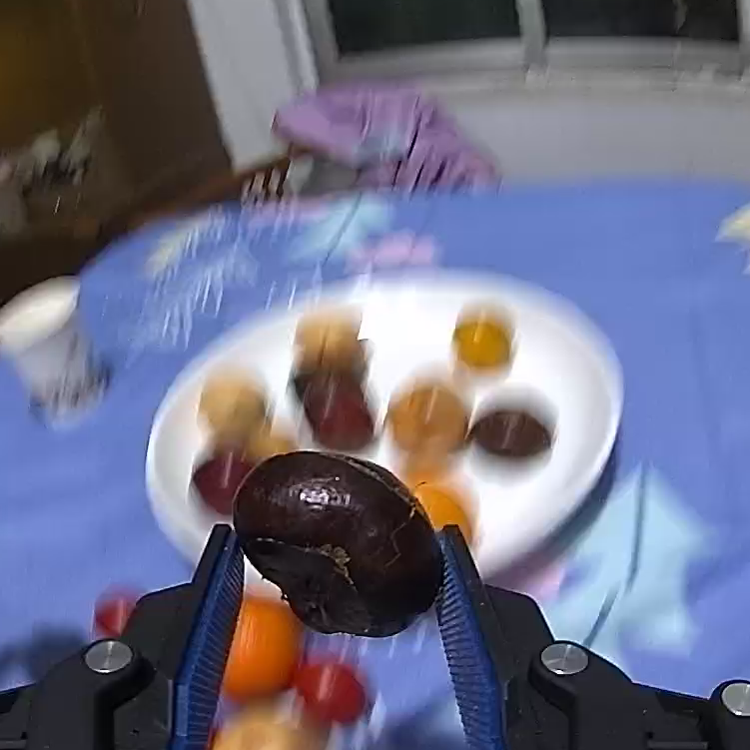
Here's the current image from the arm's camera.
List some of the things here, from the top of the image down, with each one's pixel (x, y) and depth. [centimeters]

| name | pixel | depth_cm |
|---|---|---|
| purple cloth | [400, 139] | 108.3 |
| yellow brown round fruit | [482, 337] | 35.4 |
| yellow brown round fruit | [323, 341] | 37.8 |
| white plate | [561, 361] | 34.1 |
| yellow brown round fruit | [233, 402] | 35.4 |
| dark red fruit | [339, 414] | 31.9 |
| yellow brown round fruit | [427, 418] | 30.2 |
| yellow brown round fruit | [268, 441] | 32.4 |
| dark red fruit | [217, 480] | 29.4 |
| dark red fruit | [113, 610] | 25.2 |
| dark red fruit | [331, 690] | 21.0 |

